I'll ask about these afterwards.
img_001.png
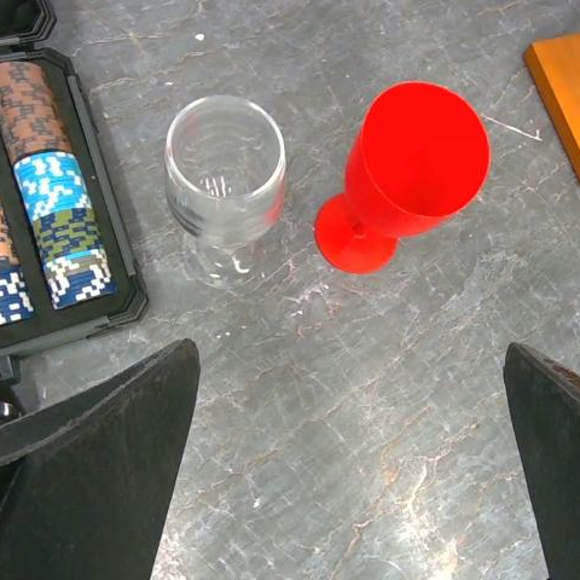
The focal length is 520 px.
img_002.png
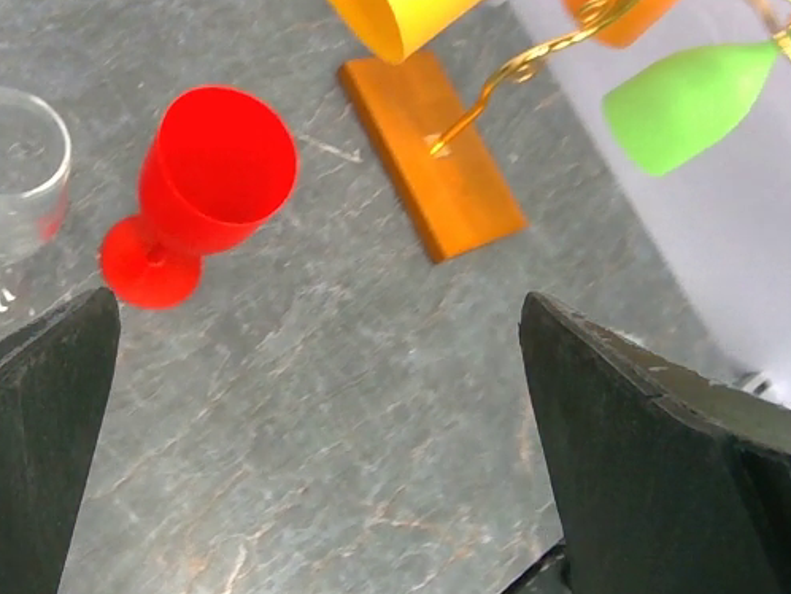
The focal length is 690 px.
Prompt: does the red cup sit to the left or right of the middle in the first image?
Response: right

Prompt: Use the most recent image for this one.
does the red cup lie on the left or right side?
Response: left

